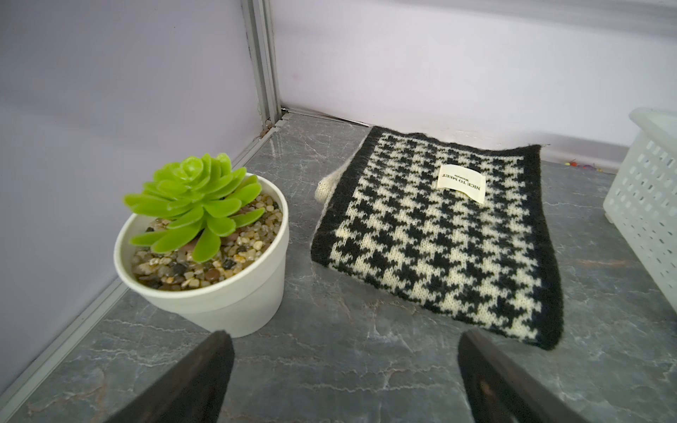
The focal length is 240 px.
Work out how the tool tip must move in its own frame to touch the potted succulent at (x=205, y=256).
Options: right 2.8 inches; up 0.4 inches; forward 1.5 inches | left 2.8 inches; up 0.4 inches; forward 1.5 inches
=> left 2.8 inches; up 0.4 inches; forward 1.5 inches
